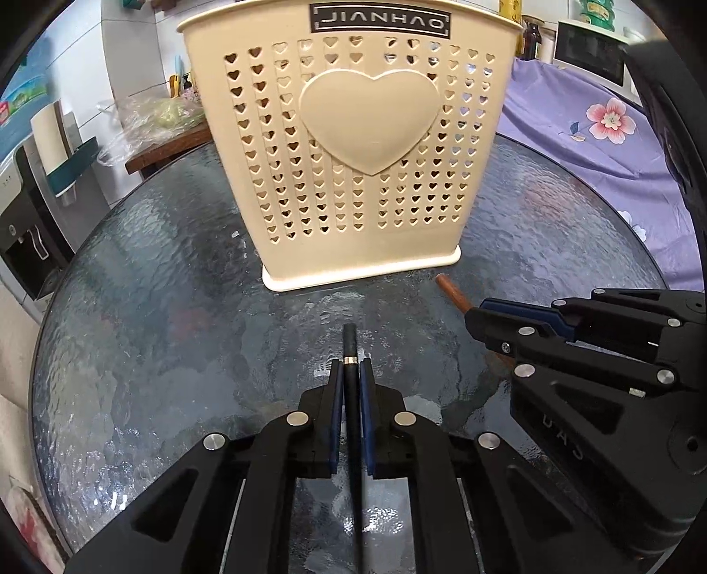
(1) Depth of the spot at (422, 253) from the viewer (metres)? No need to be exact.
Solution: 0.17
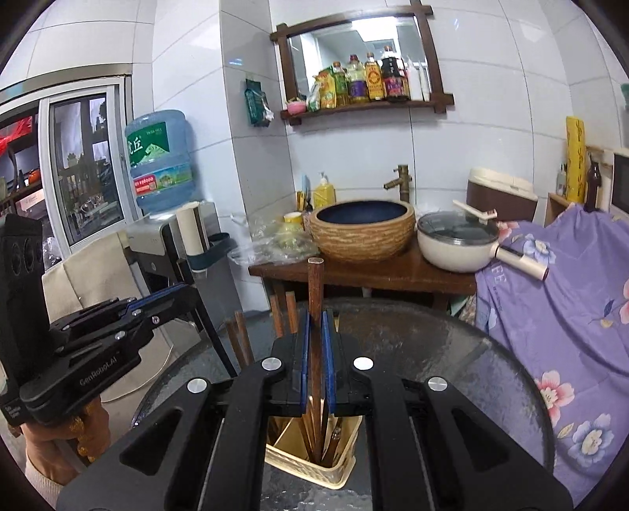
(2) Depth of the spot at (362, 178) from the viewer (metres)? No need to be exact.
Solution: 1.06
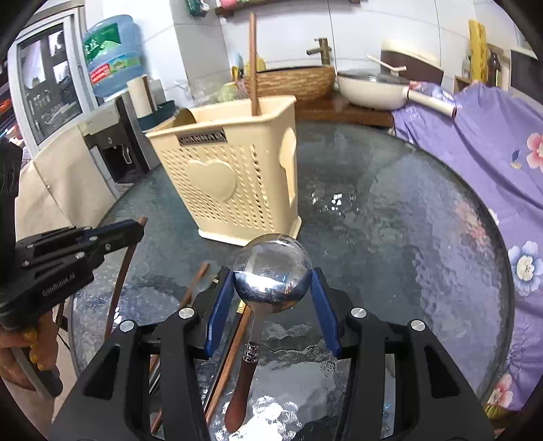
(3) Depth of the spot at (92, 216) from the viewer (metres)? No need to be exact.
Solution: 0.79
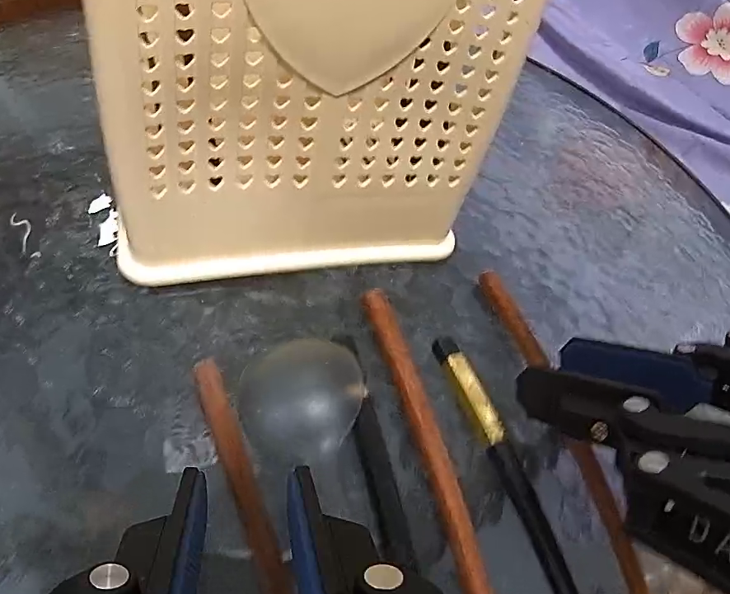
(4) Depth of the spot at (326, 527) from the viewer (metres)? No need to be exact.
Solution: 0.09
